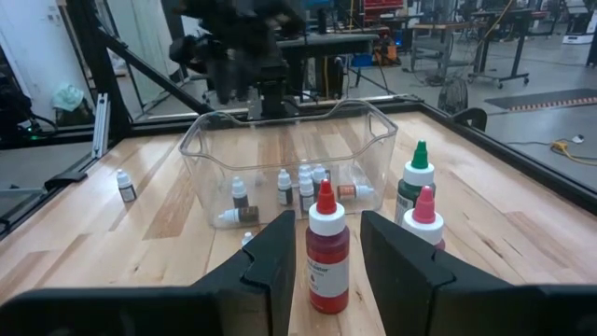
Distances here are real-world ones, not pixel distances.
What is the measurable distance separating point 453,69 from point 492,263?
393.0 centimetres

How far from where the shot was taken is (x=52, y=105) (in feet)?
9.736

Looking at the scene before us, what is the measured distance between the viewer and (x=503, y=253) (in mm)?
307

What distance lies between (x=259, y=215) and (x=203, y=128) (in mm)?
150

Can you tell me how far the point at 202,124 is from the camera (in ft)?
1.370

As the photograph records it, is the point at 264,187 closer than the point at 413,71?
Yes

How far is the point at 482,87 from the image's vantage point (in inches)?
138.86

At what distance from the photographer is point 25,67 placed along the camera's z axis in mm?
2719

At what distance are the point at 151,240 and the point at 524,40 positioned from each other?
4663 mm

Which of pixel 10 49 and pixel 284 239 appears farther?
pixel 10 49

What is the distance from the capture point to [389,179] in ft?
1.481

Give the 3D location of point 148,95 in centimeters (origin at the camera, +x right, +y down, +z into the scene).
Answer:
(-208.5, -102.0, 415.6)

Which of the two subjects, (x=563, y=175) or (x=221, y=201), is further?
(x=563, y=175)

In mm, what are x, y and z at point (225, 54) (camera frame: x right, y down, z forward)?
(-86, -133, 349)

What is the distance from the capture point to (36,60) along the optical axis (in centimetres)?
283.0

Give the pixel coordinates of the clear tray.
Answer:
(280, 187)

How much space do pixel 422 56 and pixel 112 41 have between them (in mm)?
3656

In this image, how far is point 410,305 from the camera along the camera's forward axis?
2.67 inches
